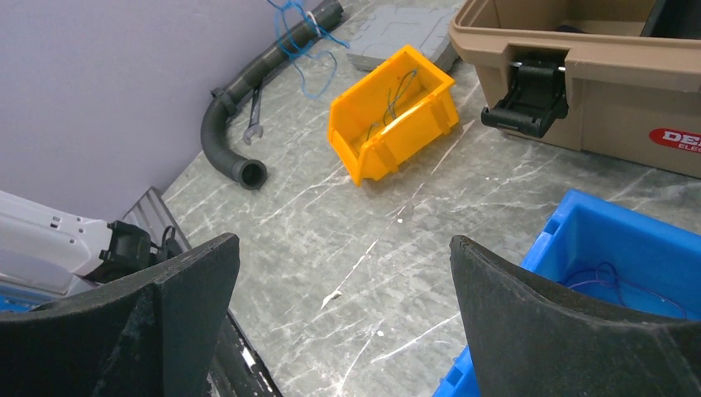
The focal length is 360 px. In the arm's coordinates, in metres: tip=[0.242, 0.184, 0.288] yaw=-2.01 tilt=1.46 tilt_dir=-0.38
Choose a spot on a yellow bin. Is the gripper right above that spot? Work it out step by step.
Yellow bin: at (383, 115)
Spot straight below the gripper: (475, 353)
Offset right in the picture ≈ -0.080 m
Offset up in the picture ≈ 0.354 m
Picture right, in the arm's axes = (cos(yaw), sin(yaw)) = (cos(-2.01), sin(-2.01)) = (-0.425, -0.905)
Picture up, in the arm's axes = (-sin(yaw), cos(yaw)) = (0.905, -0.425)
Move = offset right × picture right + offset up × picture up = -0.080 × (-0.425, -0.905) + 0.354 × (0.905, -0.425) = (0.354, -0.078) m
New position = tip + move = (0.242, 0.184) + (0.354, -0.078) = (0.596, 0.106) m
Length of the move = √(0.354² + (-0.078)²) = 0.362 m
Lined up (within 0.02 m)? 0.362 ≥ 0.02, so no
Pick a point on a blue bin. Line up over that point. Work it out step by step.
Blue bin: at (607, 251)
Spot straight below the gripper: (475, 353)
Offset right in the picture ≈ 0.130 m
Offset up in the picture ≈ 0.061 m
Picture right, in the arm's axes = (cos(yaw), sin(yaw)) = (cos(-2.01), sin(-2.01)) = (-0.425, -0.905)
Picture up, in the arm's axes = (-sin(yaw), cos(yaw)) = (0.905, -0.425)
Move = offset right × picture right + offset up × picture up = 0.130 × (-0.425, -0.905) + 0.061 × (0.905, -0.425) = (0.000, -0.144) m
New position = tip + move = (0.242, 0.184) + (0.000, -0.144) = (0.242, 0.040) m
Length of the move = √(0.000² + (-0.144)²) = 0.144 m
Lined up before the move (within 0.02 m)? 0.144 ≥ 0.02, so no
